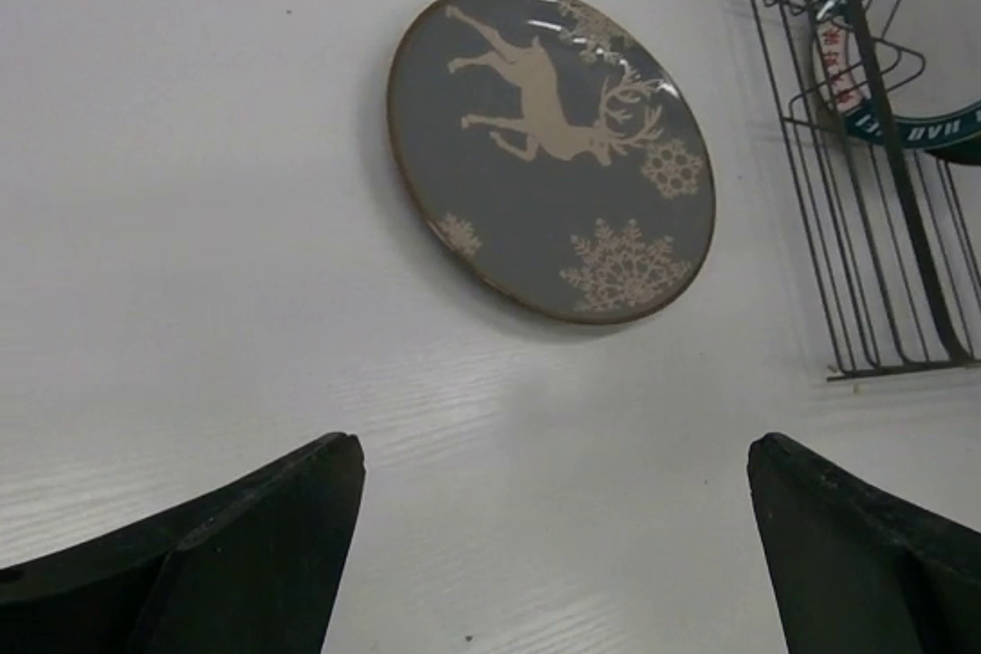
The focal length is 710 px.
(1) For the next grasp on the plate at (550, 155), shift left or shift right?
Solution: left
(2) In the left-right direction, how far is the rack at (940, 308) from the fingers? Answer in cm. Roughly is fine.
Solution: right: 21
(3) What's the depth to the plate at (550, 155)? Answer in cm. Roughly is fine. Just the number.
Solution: 41
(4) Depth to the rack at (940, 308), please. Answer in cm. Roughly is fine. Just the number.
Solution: 41
